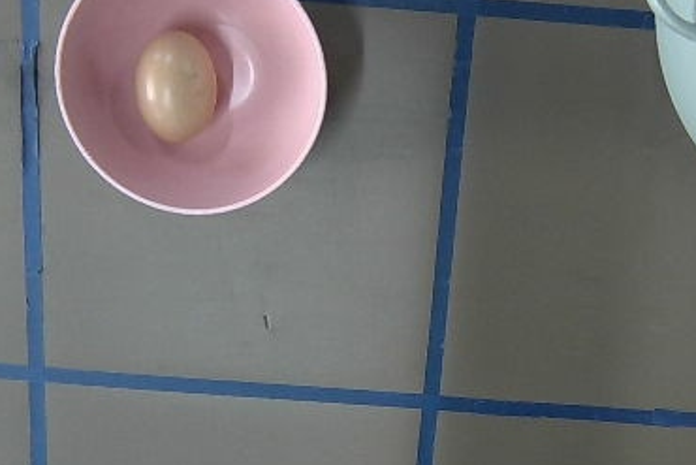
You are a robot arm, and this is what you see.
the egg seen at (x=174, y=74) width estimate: 4 centimetres
